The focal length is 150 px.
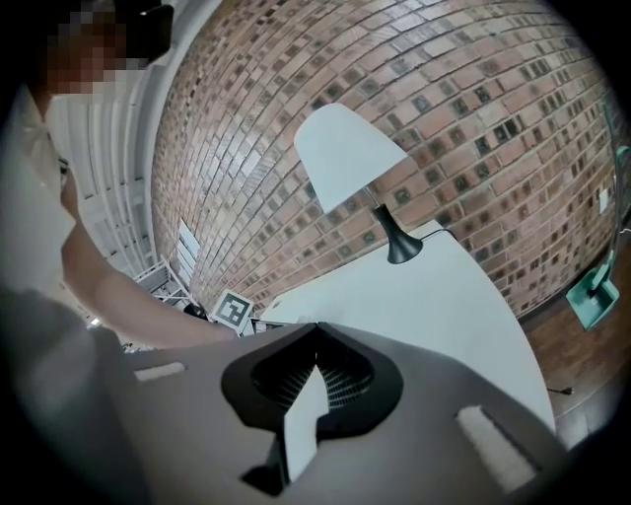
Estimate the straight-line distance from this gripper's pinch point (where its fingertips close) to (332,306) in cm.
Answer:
28.4

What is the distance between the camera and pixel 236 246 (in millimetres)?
768

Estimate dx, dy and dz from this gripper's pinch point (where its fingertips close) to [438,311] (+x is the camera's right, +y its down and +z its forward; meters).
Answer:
(0.178, 0.031, 0.057)

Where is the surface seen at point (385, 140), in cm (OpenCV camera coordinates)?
(12.5, -19.6, 21.2)

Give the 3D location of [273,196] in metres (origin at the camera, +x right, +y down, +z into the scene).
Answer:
(-0.161, -0.208, 0.538)

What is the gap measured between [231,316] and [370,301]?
0.907ft

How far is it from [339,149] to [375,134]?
72 mm

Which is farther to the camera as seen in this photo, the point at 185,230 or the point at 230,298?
the point at 185,230

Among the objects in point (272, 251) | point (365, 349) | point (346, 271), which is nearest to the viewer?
point (365, 349)

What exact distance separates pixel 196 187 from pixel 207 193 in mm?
124

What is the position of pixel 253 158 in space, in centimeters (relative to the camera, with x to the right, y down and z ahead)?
(-23.6, -35.5, 49.1)

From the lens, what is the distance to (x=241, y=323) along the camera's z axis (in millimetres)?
245

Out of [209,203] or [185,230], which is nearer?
[209,203]

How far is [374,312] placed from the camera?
255 millimetres

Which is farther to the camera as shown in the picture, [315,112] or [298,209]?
[298,209]

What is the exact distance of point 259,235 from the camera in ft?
2.156

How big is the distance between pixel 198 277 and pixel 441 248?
1.814 m

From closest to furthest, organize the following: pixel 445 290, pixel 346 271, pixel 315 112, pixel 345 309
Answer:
pixel 445 290 < pixel 315 112 < pixel 345 309 < pixel 346 271

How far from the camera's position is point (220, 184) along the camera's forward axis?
61.7 cm

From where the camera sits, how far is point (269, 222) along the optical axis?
0.602m

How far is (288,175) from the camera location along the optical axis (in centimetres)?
47.6

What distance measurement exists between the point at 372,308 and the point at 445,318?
13.6 cm

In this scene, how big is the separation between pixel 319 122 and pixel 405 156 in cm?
16.3

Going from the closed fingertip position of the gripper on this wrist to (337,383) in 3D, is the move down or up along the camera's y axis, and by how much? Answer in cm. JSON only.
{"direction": "down", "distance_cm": 3.3}

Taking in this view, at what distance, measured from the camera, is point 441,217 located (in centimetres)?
35.0

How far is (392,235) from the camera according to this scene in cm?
32.9

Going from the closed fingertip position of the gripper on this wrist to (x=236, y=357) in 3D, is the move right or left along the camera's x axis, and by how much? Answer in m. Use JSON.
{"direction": "left", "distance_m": 0.030}
